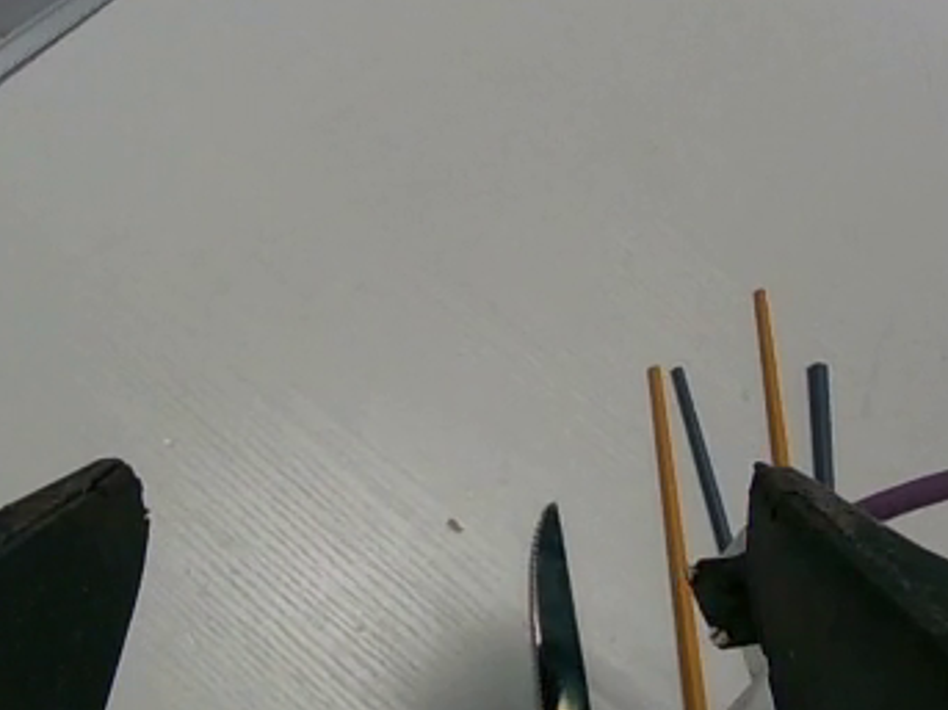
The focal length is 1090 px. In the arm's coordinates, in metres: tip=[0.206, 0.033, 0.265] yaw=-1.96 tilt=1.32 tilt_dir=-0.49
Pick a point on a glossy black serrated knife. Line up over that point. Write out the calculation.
Glossy black serrated knife: at (551, 592)
Spot straight below the gripper: (208, 699)
Offset right in the picture ≈ 0.127 m
Offset up in the picture ≈ 0.044 m
Picture right, in the arm's axes = (cos(yaw), sin(yaw)) = (cos(-1.96), sin(-1.96)) = (-0.379, -0.925)
Picture up, in the arm's axes = (-sin(yaw), cos(yaw)) = (0.925, -0.379)
Move = offset right × picture right + offset up × picture up = 0.127 × (-0.379, -0.925) + 0.044 × (0.925, -0.379) = (-0.007, -0.134) m
Goal = tip + move = (0.206, 0.033) + (-0.007, -0.134) = (0.199, -0.101) m
Length of the move = √((-0.007)² + (-0.134)²) = 0.134 m
Lined up to begin with (within 0.02 m)? 0.134 ≥ 0.02, so no
